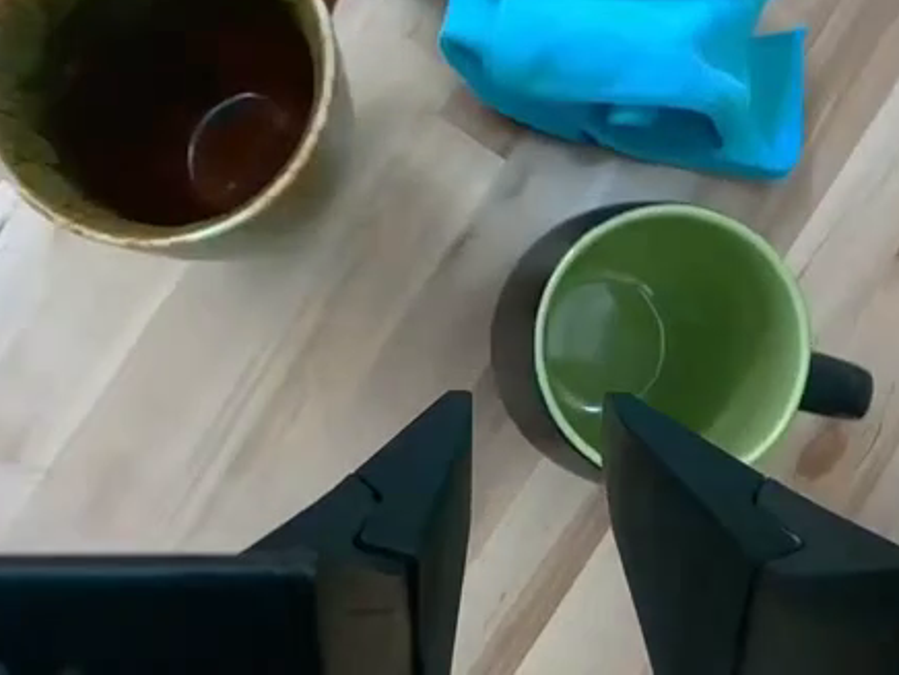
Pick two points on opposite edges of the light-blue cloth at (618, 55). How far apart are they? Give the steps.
True size ≈ 16.1 cm
Opposite edges: (444, 55), (803, 55)
Size in the image = 803 - 444 = 359 px
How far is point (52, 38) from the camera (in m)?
0.199
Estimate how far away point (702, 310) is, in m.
0.259
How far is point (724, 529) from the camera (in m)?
0.064
